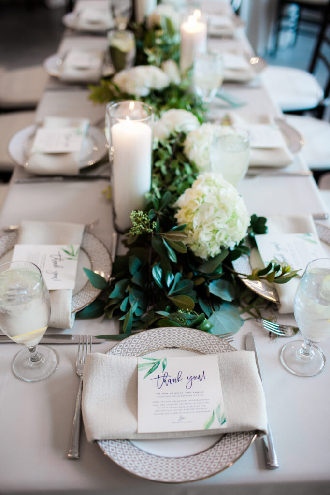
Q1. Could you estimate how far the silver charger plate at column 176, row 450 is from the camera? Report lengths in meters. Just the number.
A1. 0.927

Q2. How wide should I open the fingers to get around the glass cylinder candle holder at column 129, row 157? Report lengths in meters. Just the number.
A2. 0.083

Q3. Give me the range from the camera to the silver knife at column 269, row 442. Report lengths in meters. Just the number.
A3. 0.964

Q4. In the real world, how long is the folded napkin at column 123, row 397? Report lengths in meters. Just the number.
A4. 0.281

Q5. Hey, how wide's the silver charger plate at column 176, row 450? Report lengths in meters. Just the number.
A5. 0.233

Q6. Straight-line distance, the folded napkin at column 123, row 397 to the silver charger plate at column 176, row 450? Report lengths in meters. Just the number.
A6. 0.115

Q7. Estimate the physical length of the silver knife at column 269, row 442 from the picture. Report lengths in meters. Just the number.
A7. 0.213

